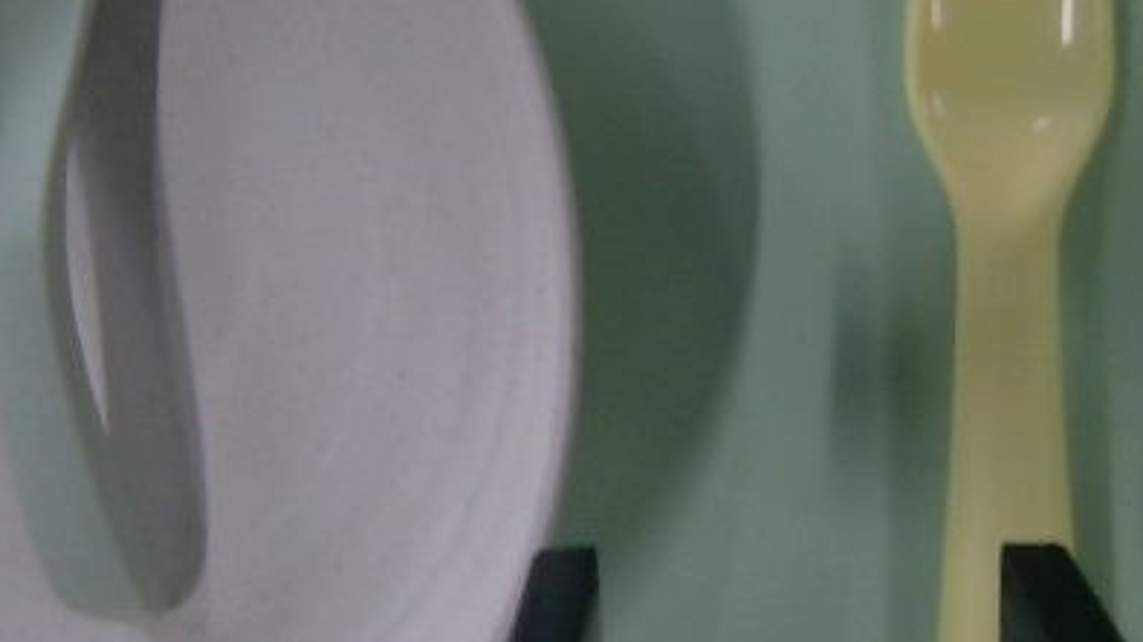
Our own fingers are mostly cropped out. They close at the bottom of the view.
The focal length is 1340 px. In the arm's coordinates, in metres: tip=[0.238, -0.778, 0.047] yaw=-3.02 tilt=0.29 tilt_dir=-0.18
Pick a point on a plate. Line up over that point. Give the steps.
Plate: at (360, 151)
Going straight down, the gripper lands at: (839, 552)
Offset right in the picture ≈ -0.069 m
Offset up in the picture ≈ 0.058 m
Picture right, in the arm's axes = (cos(yaw), sin(yaw)) = (cos(-3.02), sin(-3.02)) = (-0.993, -0.121)
Picture up, in the arm's axes = (-sin(yaw), cos(yaw)) = (0.121, -0.993)
Move = offset right * picture right + offset up * picture up = -0.069 * (-0.993, -0.121) + 0.058 * (0.121, -0.993) = (0.076, -0.049) m
Goal = tip + move = (0.238, -0.778) + (0.076, -0.049) = (0.314, -0.827) m
Length of the move = sqrt(0.076^2 + (-0.049)^2) = 0.090 m
Lined up before moving (within 0.02 m)? 0.090 >= 0.02, so no
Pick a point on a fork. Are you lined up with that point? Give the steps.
Fork: at (1011, 47)
Going straight down, the gripper lands at: (839, 552)
Offset right in the picture ≈ 0.025 m
Offset up in the picture ≈ 0.070 m
Picture right, in the arm's axes = (cos(yaw), sin(yaw)) = (cos(-3.02), sin(-3.02)) = (-0.993, -0.121)
Picture up, in the arm's axes = (-sin(yaw), cos(yaw)) = (0.121, -0.993)
Move = offset right * picture right + offset up * picture up = 0.025 * (-0.993, -0.121) + 0.070 * (0.121, -0.993) = (-0.016, -0.073) m
Goal = tip + move = (0.238, -0.778) + (-0.016, -0.073) = (0.222, -0.851) m
Length of the move = sqrt((-0.016)^2 + (-0.073)^2) = 0.075 m
Lined up (within 0.02 m)? 0.075 >= 0.02, so no
